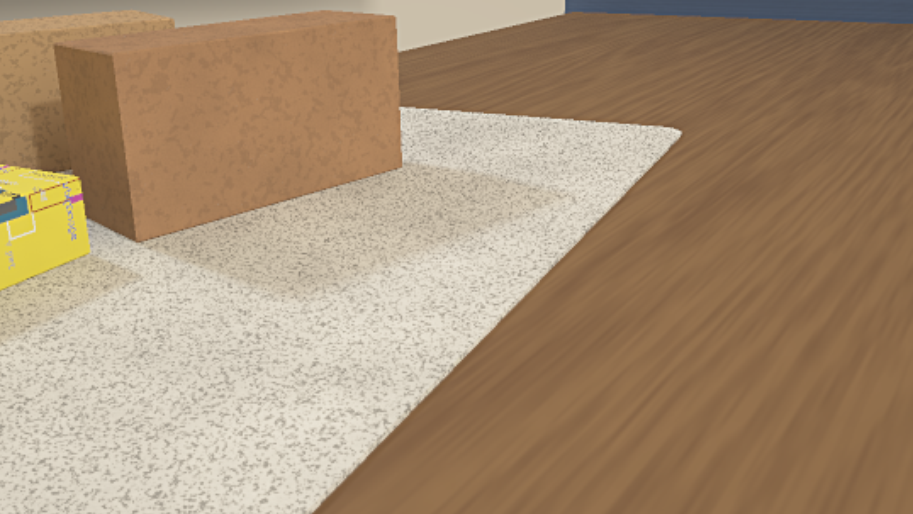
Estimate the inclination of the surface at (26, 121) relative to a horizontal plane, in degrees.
90

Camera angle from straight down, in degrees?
69

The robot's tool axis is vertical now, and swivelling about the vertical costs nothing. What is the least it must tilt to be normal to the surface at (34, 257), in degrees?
90

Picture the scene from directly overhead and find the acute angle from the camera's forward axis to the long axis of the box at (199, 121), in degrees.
45

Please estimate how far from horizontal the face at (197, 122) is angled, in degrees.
90

